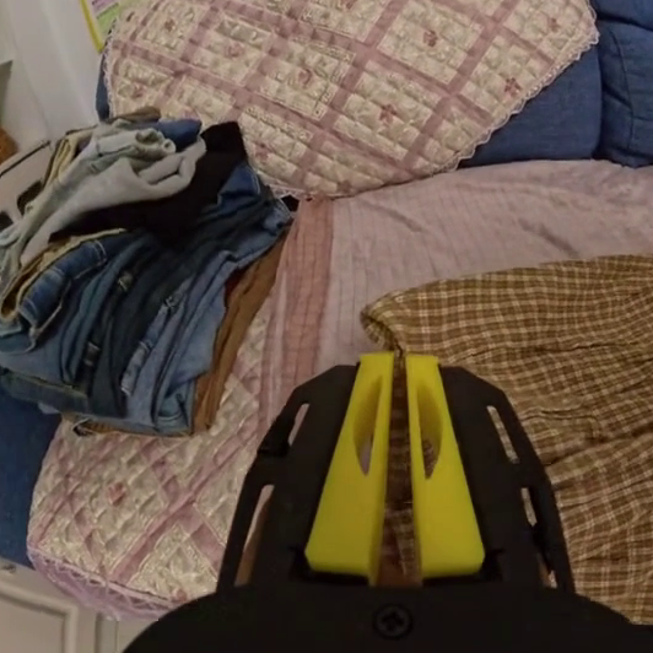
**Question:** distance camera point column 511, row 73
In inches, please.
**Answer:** ~25.3in

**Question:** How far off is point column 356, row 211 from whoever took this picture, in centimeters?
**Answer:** ~86.7cm

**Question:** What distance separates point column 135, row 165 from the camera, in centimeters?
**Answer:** ~51.6cm

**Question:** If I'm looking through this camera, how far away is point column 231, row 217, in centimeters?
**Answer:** ~73.9cm

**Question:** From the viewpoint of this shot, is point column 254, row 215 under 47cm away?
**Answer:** no

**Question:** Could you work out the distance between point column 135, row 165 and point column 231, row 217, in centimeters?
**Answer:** ~25.5cm

